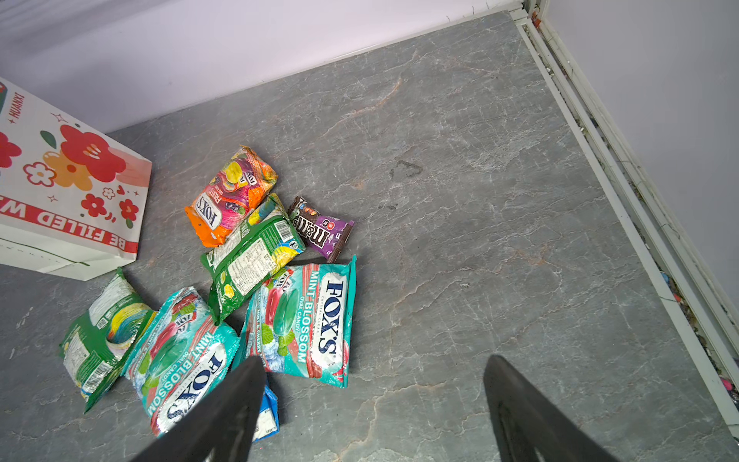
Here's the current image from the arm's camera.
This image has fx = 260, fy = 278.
Camera distance of the surface at (x=555, y=353)? Answer: 267 mm
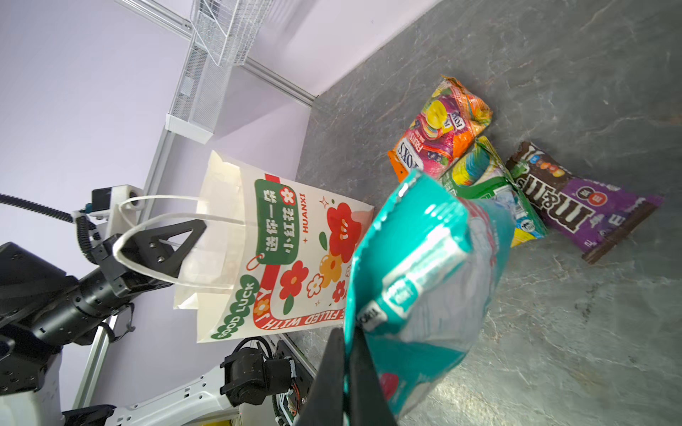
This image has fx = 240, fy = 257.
Camera distance of the surface at (x=188, y=262)? Answer: 321 mm
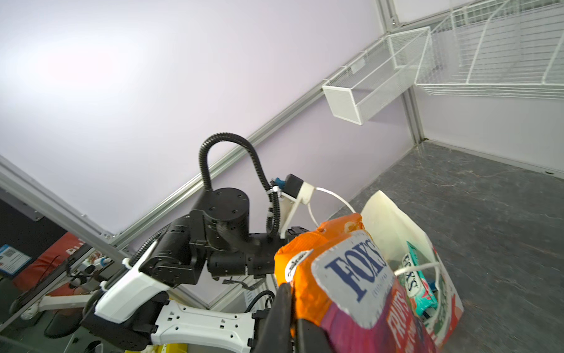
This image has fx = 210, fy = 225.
Camera distance of the surface at (x=182, y=118)? Answer: 574 mm
